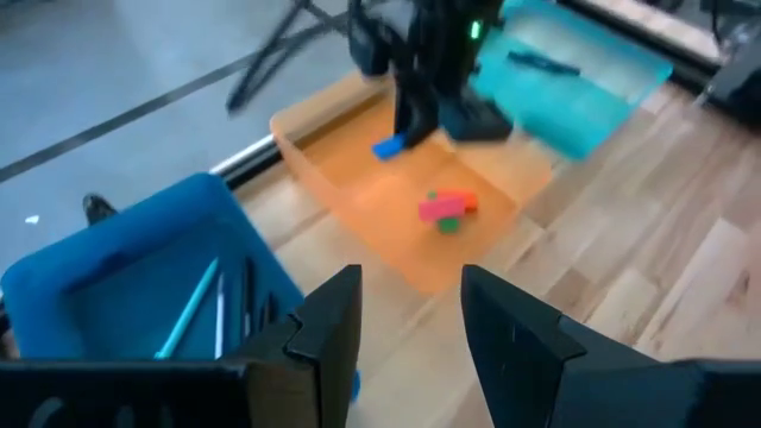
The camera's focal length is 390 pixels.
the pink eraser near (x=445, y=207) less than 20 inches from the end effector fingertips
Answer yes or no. Yes
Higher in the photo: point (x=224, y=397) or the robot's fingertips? The robot's fingertips
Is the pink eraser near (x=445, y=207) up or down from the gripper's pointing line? Down
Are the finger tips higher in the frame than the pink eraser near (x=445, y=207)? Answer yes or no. No
